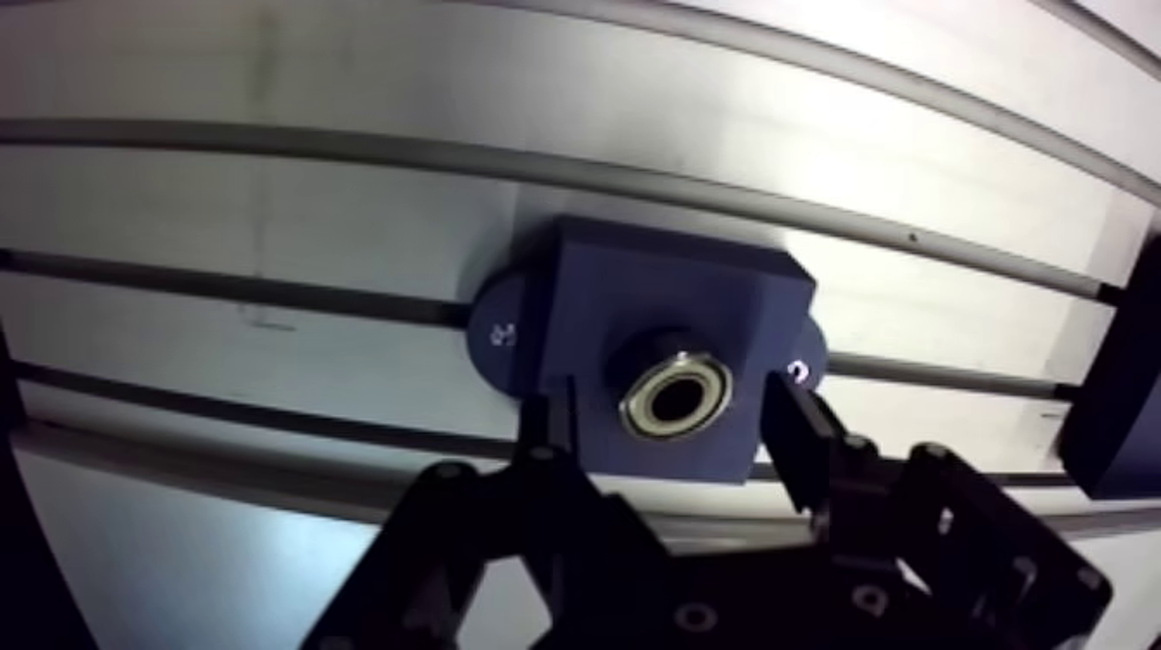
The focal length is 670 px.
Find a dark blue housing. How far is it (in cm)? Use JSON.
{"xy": [666, 303], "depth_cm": 18.1}
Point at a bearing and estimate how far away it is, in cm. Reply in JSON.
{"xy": [678, 396], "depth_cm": 18.7}
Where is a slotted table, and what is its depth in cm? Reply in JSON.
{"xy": [346, 208], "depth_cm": 18.9}
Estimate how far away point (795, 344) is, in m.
0.19
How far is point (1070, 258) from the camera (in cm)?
20.5
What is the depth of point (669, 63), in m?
0.17
